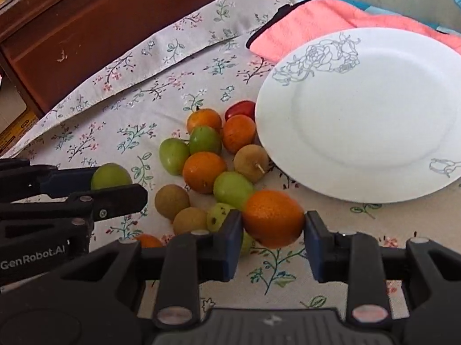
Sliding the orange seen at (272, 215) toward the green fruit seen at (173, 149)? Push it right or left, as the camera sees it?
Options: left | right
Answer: left
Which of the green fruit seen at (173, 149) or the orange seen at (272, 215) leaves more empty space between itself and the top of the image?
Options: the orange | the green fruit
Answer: the orange
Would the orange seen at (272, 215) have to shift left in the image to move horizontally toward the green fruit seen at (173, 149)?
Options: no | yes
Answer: yes
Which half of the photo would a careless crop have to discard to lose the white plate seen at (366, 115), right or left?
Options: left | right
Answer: right
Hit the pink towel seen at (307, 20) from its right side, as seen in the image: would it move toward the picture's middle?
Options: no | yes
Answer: yes
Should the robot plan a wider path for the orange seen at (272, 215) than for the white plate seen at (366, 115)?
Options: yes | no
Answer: no
